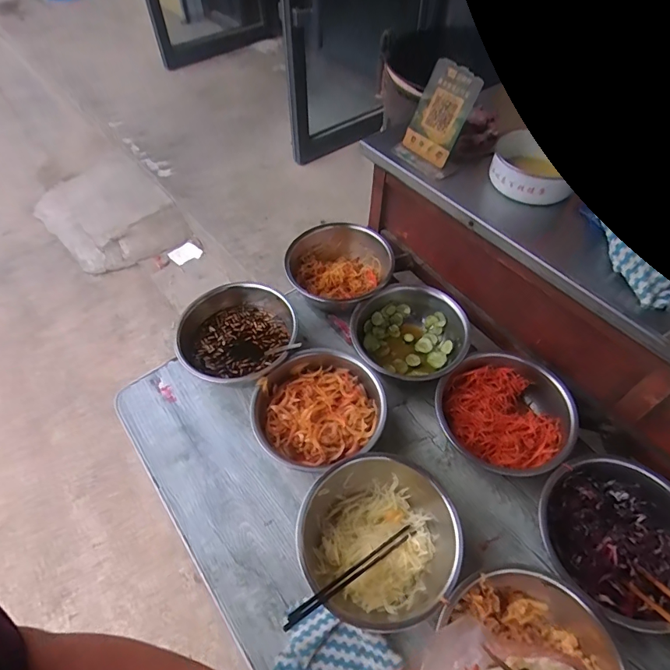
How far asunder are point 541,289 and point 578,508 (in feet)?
1.047

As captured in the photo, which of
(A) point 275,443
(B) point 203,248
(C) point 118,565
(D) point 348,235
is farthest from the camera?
(B) point 203,248

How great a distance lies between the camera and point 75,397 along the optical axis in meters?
1.570

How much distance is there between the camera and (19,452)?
1472mm

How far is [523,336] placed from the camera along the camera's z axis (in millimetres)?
739

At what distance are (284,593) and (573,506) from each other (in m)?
0.427

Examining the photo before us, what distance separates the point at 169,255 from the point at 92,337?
0.470m

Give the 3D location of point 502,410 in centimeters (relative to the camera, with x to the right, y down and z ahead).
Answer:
(27.2, 12.2, 71.6)

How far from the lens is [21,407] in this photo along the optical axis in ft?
5.065

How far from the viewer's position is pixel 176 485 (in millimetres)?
700

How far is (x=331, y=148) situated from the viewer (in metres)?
2.067

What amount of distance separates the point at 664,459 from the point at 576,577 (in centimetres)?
21.3

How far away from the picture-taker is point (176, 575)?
4.148 ft

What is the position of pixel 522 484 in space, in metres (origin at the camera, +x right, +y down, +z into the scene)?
(0.300, 0.240, 0.704)

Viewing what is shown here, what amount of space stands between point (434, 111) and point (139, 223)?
1.533 meters

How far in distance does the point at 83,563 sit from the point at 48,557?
0.367 ft

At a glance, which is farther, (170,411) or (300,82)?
(300,82)

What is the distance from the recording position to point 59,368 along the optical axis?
1.618 meters

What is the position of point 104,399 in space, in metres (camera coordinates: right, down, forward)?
(-0.816, 0.227, 1.555)

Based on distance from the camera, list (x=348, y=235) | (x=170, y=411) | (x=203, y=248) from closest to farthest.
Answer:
(x=170, y=411) < (x=348, y=235) < (x=203, y=248)

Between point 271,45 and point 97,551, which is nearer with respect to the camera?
point 97,551

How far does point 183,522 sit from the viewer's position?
0.669m

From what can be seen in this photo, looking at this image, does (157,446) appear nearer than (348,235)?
Yes
